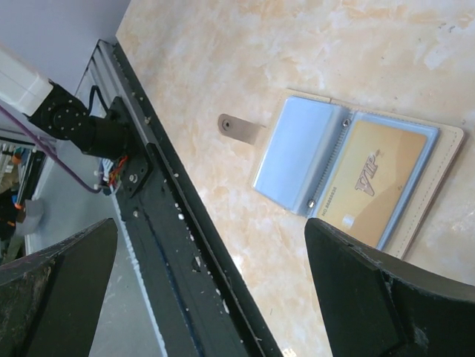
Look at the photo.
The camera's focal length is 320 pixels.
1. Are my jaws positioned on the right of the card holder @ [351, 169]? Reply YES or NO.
NO
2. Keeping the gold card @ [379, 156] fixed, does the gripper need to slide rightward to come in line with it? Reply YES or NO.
YES
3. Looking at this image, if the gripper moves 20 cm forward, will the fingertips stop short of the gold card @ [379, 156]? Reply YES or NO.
NO
